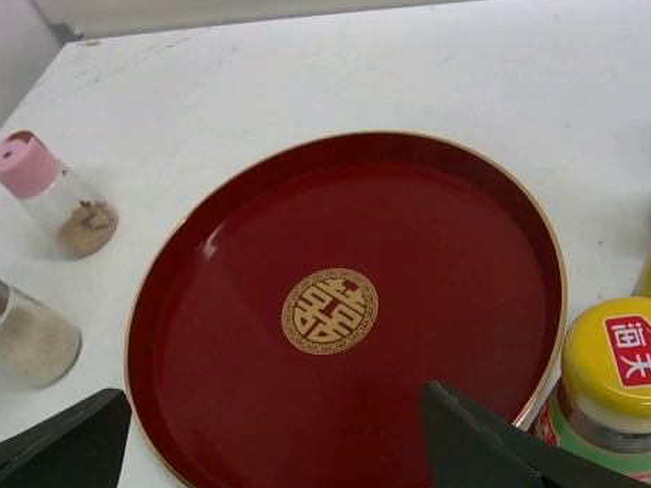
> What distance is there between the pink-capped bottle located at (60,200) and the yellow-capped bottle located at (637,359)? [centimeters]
45.6 centimeters.
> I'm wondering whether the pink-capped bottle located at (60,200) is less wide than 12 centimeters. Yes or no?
Yes.
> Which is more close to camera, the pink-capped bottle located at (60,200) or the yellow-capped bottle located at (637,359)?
The yellow-capped bottle.
